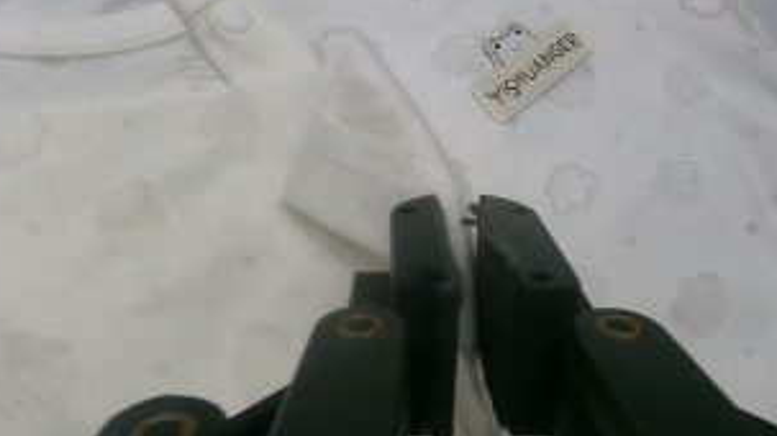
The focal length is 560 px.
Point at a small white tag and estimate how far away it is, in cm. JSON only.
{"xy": [509, 88], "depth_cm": 15.3}
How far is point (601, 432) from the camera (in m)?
0.072
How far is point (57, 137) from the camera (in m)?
0.123
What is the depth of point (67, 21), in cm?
13.2
